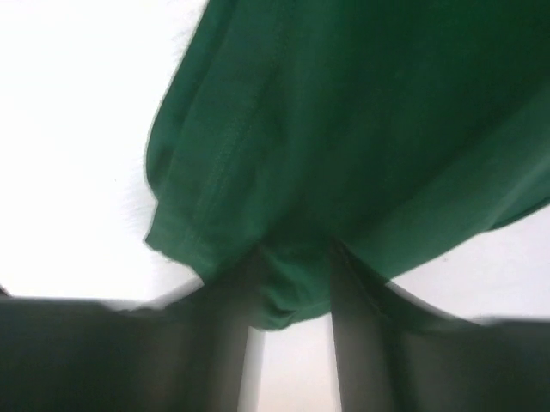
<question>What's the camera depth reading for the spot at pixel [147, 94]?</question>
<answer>14.2 centimeters.</answer>
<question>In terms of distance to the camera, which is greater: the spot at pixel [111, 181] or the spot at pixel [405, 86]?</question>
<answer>The spot at pixel [111, 181].</answer>
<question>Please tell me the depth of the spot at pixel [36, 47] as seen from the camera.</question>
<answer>12.7 centimeters.</answer>
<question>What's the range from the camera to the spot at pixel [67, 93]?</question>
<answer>13.8 centimeters.</answer>
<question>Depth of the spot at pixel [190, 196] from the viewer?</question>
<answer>15.4 centimeters.</answer>
